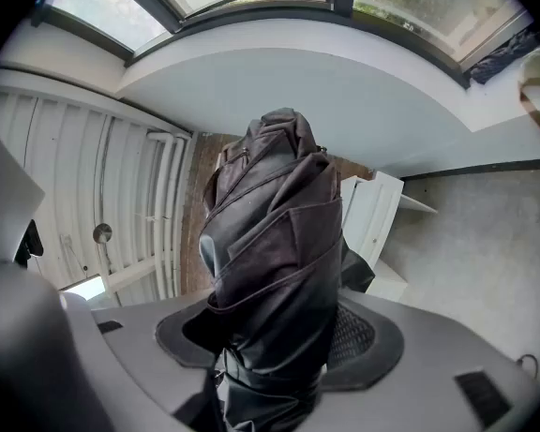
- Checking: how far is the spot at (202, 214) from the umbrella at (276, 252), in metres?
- 2.064 metres
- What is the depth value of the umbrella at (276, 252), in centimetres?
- 7.5 centimetres
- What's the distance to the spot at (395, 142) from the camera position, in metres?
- 0.695 metres
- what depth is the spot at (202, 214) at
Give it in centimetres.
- 190.6 centimetres
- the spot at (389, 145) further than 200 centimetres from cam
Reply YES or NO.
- NO
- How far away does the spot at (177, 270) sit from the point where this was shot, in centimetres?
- 208.1 centimetres
